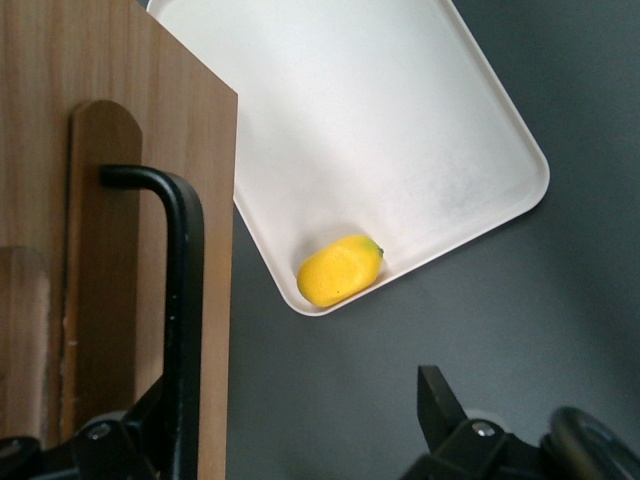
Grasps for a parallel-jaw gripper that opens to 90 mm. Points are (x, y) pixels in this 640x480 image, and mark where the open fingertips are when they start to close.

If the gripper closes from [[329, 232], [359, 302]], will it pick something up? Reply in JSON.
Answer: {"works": true}

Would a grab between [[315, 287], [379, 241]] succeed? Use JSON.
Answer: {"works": false, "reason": "finger_hits_object"}

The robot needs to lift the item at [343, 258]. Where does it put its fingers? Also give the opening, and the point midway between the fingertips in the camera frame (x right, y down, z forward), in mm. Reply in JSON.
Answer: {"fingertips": [[324, 235], [361, 301]], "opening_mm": 71, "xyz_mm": [17, 26, 364]}

